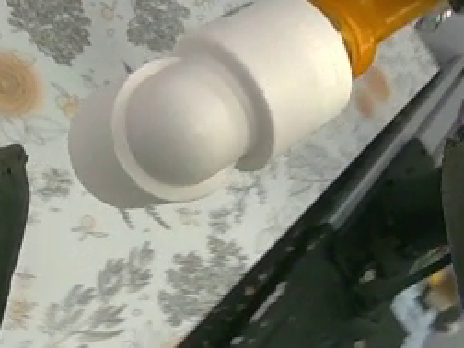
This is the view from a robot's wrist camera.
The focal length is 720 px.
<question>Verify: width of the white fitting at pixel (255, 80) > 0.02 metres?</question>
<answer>yes</answer>
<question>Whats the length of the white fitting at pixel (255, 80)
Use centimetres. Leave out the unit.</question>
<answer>7.0</answer>
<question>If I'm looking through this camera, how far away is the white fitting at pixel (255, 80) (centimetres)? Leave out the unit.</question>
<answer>15.7</answer>
